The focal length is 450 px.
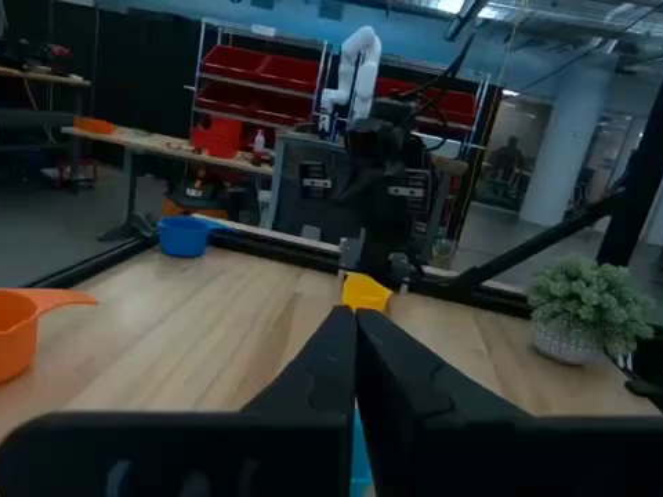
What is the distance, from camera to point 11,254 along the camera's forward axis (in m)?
2.543

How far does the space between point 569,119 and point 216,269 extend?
198.28 inches

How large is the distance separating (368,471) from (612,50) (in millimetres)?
5574

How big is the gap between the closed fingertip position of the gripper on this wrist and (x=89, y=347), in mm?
403

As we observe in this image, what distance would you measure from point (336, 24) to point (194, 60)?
1427 mm

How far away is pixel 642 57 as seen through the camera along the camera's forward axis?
460.6cm

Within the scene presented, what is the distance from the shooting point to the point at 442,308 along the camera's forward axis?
727 mm

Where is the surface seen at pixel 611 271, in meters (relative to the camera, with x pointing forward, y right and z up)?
(0.590, 0.366, -0.030)

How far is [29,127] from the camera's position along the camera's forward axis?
3375 mm

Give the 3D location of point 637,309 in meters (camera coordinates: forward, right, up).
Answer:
(0.558, 0.378, -0.076)

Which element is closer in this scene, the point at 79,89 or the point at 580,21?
the point at 79,89

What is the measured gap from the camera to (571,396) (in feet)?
1.735

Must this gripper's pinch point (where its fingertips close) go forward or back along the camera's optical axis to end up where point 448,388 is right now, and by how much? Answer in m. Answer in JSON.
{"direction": "back", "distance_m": 0.043}

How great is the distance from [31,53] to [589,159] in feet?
17.350

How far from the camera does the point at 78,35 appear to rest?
370.7 cm

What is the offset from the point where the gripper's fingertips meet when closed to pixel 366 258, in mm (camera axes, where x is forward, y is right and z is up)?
(652, 52, 2)

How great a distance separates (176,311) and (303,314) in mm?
165

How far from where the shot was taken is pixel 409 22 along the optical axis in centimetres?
439.0

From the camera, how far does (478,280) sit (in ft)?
2.472

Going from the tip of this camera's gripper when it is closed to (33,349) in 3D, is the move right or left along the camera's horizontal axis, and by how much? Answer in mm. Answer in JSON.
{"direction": "left", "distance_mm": 267}

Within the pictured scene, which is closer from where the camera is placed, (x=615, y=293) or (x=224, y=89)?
(x=615, y=293)

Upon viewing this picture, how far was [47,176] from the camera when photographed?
3886 mm

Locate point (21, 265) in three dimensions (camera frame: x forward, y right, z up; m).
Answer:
(2.432, -1.735, -0.097)

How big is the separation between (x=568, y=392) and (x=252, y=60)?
11.764 feet

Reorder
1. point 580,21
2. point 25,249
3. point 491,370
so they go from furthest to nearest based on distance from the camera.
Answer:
point 580,21, point 25,249, point 491,370

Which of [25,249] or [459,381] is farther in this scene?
[25,249]

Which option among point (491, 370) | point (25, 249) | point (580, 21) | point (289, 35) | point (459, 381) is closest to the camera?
point (459, 381)
